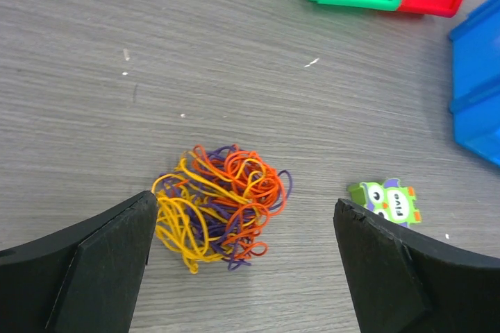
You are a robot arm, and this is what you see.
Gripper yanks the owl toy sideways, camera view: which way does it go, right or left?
left
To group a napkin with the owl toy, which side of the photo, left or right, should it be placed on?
right
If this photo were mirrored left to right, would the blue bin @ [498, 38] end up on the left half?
yes
